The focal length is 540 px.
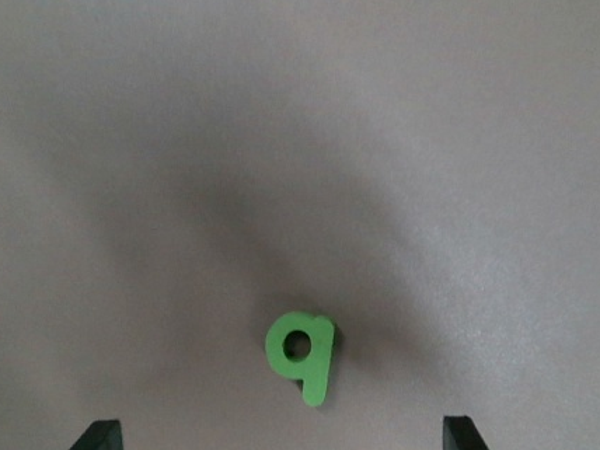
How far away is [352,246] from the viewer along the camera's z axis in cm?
20.1

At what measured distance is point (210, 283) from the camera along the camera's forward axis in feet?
0.672

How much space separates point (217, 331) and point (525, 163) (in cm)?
13.0

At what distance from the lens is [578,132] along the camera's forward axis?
0.194m

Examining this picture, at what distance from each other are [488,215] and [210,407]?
12.6cm

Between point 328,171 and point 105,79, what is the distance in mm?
91

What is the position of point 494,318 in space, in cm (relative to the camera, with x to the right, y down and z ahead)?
(7.2, 3.5, 19.7)

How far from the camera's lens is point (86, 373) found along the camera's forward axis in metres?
0.209

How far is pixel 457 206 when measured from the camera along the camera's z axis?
0.198 metres

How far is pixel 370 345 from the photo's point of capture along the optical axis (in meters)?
0.201

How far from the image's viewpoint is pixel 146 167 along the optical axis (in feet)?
0.675

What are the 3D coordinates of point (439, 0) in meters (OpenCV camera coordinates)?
(0.051, -0.082, 0.197)

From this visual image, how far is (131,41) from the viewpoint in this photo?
20.5 cm

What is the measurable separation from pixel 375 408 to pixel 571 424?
73 millimetres

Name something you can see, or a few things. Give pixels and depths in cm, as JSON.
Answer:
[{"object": "table", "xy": [317, 59], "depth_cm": 20.0}]
